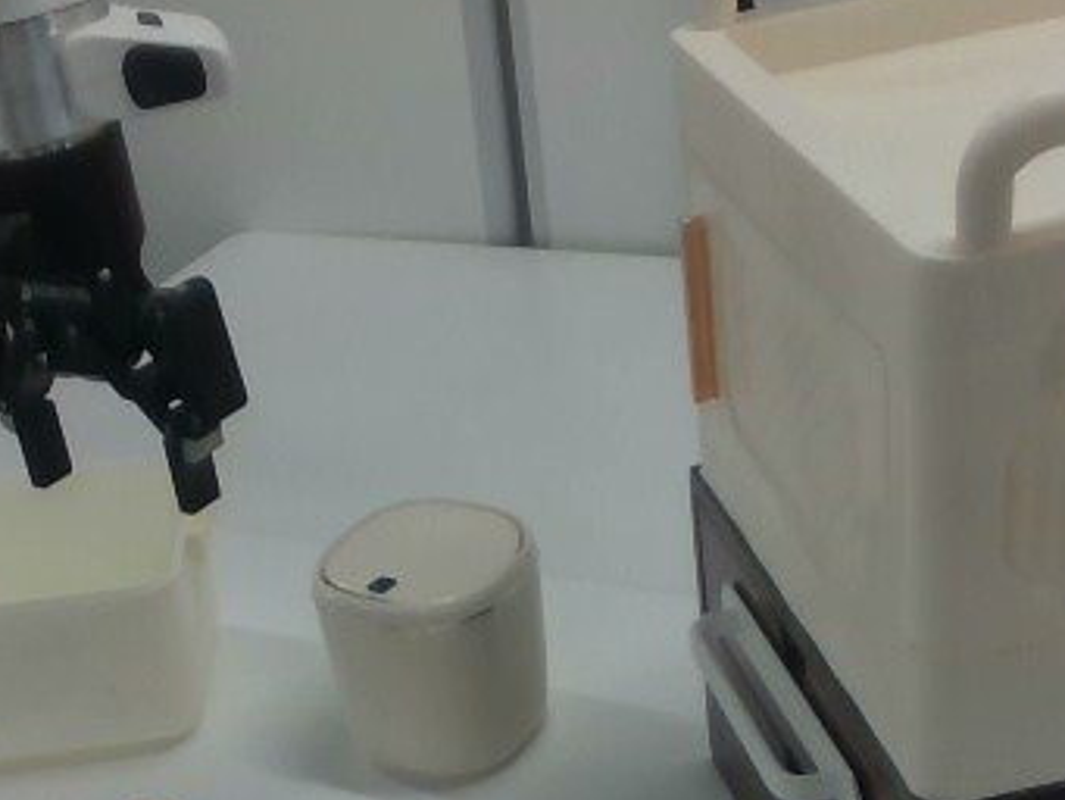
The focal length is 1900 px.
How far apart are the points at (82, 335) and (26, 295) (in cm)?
4.0
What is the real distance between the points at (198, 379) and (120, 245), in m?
0.064
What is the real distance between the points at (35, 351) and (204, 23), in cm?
16.0
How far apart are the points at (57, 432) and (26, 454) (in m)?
0.020
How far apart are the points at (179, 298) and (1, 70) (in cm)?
11.1
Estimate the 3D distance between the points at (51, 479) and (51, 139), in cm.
18.0
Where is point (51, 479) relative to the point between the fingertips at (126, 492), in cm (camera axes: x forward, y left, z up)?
1.9, 3.9, 0.8
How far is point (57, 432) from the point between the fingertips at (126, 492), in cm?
4.9
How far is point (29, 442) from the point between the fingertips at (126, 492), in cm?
5.1
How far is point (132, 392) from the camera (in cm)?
80.8
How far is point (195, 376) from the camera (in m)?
0.789
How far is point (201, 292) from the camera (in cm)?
79.0
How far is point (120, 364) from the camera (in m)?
0.805
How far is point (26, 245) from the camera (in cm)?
77.2
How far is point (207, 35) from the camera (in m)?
0.758
